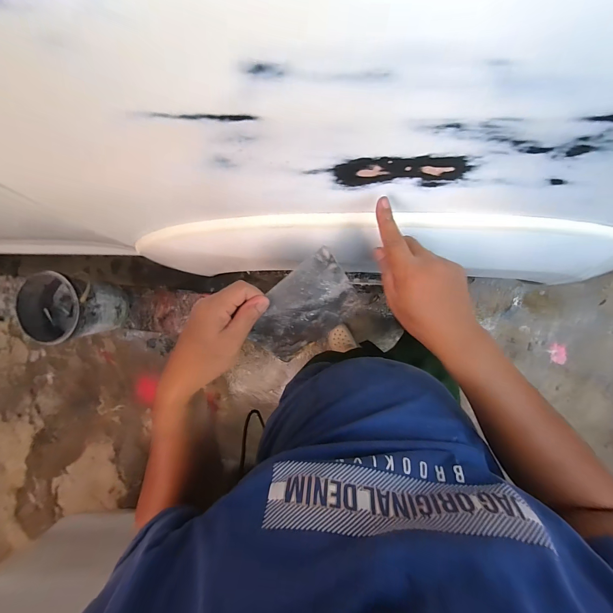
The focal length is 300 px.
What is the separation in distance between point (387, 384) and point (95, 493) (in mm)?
2172

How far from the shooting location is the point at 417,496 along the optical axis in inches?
10.32

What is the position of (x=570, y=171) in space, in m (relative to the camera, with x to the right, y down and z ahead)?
(0.267, -0.136, 0.300)

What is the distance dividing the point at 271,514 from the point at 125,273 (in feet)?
5.651

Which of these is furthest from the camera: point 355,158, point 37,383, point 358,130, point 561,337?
point 37,383

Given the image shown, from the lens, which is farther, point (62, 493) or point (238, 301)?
point (62, 493)

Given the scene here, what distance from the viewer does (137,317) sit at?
46.27 inches

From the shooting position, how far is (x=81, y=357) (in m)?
1.725

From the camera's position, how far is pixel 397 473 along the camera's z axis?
277 millimetres

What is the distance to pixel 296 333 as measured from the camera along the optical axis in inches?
14.55

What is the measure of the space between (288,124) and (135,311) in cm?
114.7

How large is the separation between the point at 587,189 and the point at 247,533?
1.548 feet

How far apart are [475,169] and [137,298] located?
120.6 cm

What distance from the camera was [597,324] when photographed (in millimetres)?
1303

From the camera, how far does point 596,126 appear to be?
25.3 cm

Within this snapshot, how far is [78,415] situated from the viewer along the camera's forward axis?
178.5 centimetres

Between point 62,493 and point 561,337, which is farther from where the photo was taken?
point 62,493

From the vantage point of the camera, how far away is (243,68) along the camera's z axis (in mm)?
218

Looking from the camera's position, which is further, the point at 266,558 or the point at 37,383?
the point at 37,383

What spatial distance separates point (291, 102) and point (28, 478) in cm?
255.4

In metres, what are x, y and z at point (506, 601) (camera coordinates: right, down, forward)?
(0.123, 0.181, 0.182)

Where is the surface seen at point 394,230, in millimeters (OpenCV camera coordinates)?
(93, -80, 314)

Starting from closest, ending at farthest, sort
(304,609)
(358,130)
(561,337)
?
(304,609) < (358,130) < (561,337)
